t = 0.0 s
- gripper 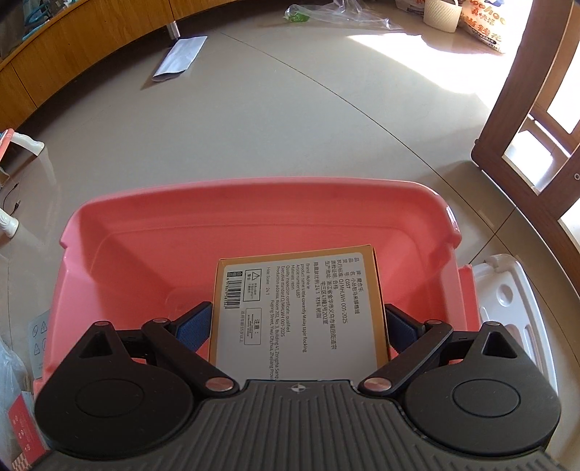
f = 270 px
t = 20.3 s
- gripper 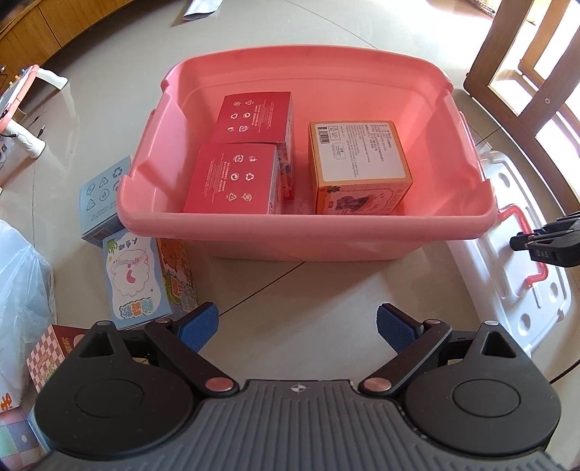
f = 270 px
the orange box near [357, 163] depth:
9.7 inches
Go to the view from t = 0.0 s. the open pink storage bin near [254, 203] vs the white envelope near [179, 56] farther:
The white envelope
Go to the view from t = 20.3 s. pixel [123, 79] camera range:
17.7 inches
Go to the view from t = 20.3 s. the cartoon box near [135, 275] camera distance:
8.8 inches
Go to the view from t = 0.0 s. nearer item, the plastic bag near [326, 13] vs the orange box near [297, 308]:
The orange box
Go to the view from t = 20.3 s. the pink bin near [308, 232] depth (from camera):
5.9 inches
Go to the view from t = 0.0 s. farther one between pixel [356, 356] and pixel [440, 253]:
Pixel [440, 253]
